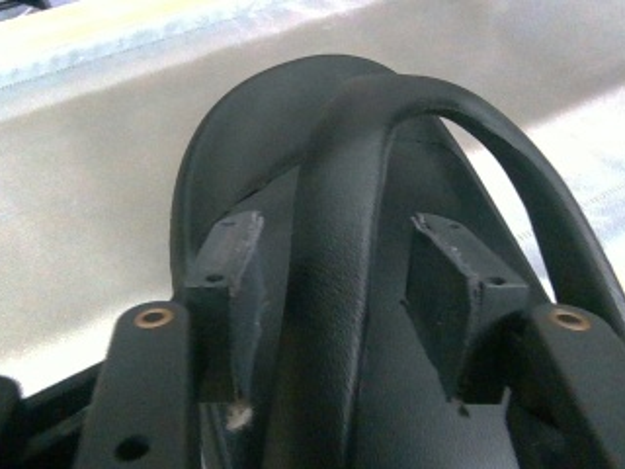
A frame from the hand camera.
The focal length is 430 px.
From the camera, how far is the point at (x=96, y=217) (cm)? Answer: 18.7cm.
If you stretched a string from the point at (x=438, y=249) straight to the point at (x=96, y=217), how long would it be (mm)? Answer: Roughly 158mm.
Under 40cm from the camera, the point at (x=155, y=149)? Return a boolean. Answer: true
